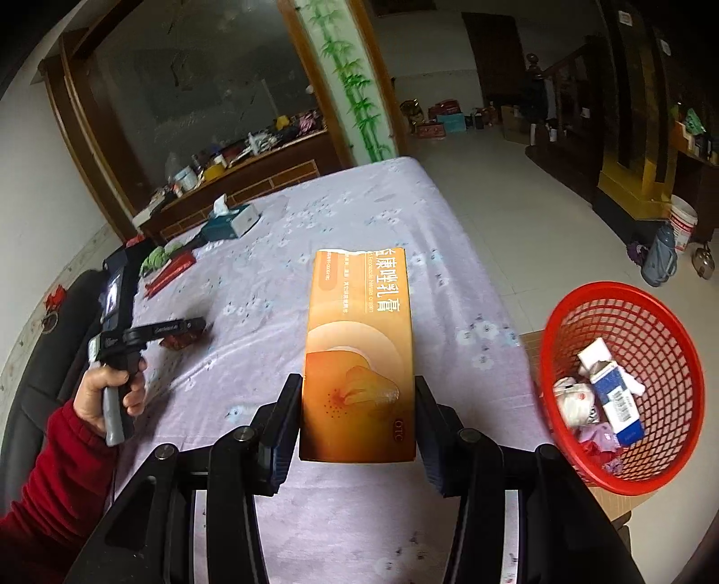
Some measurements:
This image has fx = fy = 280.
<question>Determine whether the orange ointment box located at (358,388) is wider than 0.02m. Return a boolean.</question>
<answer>True</answer>
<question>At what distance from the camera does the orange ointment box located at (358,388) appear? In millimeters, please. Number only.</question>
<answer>103</answer>
